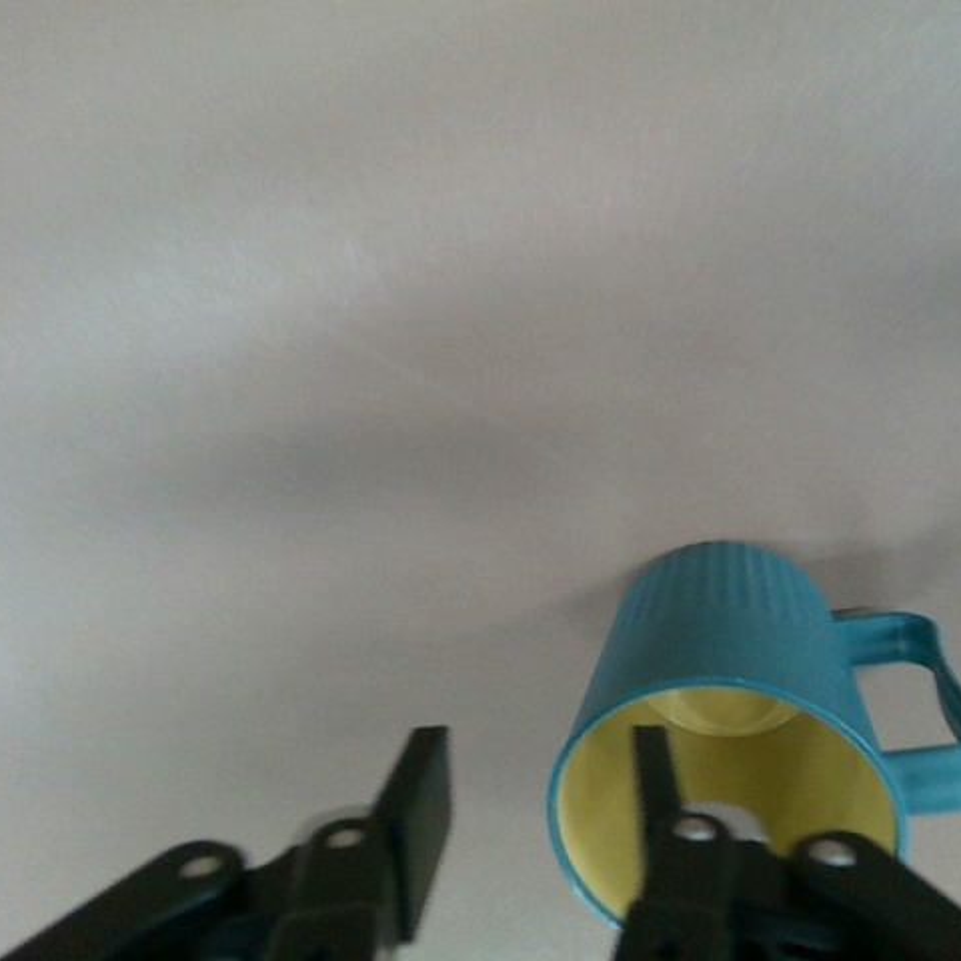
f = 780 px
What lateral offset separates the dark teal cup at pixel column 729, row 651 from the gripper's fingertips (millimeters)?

45 mm right

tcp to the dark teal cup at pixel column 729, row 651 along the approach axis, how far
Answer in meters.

around 0.027 m

